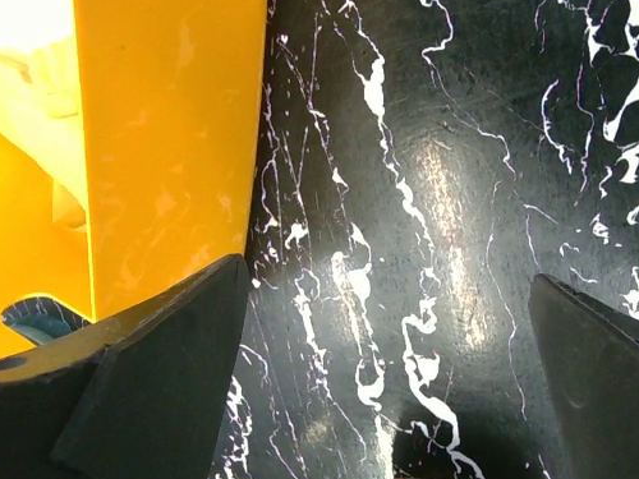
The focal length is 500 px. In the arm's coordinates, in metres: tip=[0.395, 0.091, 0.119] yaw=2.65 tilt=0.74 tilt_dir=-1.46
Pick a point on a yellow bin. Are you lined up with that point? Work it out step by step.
Yellow bin: at (122, 14)
Spot straight below the gripper: (488, 201)
Gap right in the picture ~ -0.103 m
Gap up in the picture ~ 0.081 m
Picture right, in the arm's axes = (cos(yaw), sin(yaw)) = (cos(2.65), sin(2.65)) = (-0.882, 0.472)
Picture up, in the arm's axes = (-sin(yaw), cos(yaw)) = (-0.472, -0.882)
Move = gap right * picture right + gap up * picture up = -0.103 * (-0.882, 0.472) + 0.081 * (-0.472, -0.882) = (0.053, -0.120) m
Target = tip + move = (0.395, 0.091) + (0.053, -0.120) = (0.448, -0.029) m
Distance to move = sqrt(0.053**2 + (-0.120)**2) = 0.131 m
Lined up (within 0.02 m)? 0.131 >= 0.02, so no
